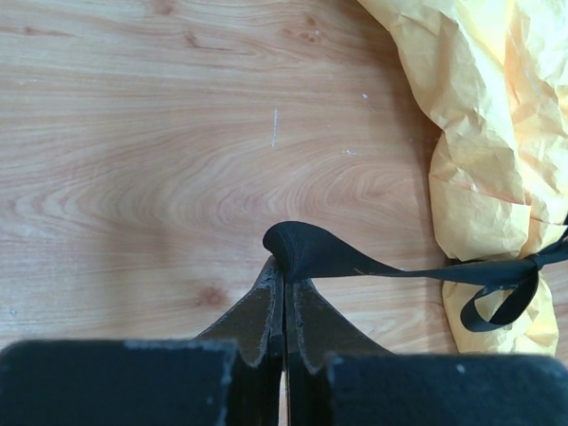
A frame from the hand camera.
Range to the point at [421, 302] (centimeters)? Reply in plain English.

In camera coordinates, the point at [421, 302] has a depth of 29.5 cm.

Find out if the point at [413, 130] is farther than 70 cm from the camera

No.

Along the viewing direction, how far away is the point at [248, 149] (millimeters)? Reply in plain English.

Seen from the camera, the point at [248, 149] lies at a depth of 238 mm.

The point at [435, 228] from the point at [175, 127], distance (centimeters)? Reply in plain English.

Going straight from the point at [435, 228] to the point at [175, 127] covers 19.1 cm.

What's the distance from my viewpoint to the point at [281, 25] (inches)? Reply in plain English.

Measured from the camera, the point at [281, 25] is 9.7 in away.

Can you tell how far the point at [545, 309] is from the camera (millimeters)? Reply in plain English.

The camera is separated from the point at [545, 309] by 277 mm.

